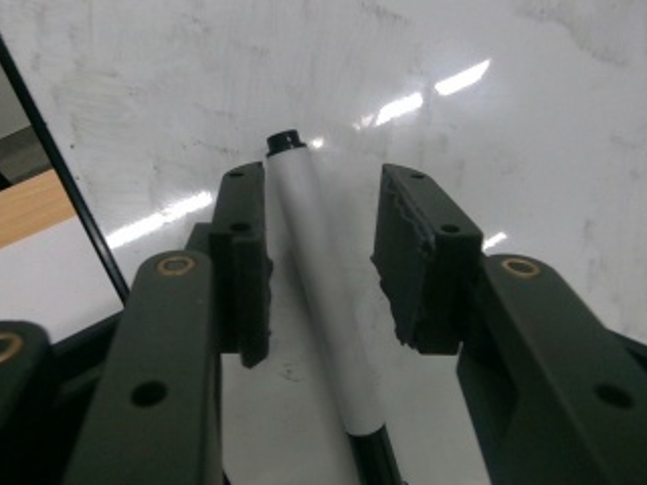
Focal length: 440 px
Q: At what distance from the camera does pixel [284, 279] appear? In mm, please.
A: 113 mm
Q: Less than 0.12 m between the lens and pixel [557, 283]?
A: Yes
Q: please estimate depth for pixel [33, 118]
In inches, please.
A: 4.0 in
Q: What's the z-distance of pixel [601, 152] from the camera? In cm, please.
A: 12.7 cm
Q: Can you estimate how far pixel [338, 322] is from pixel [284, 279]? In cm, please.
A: 1.8 cm
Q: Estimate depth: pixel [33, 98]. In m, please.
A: 0.102 m
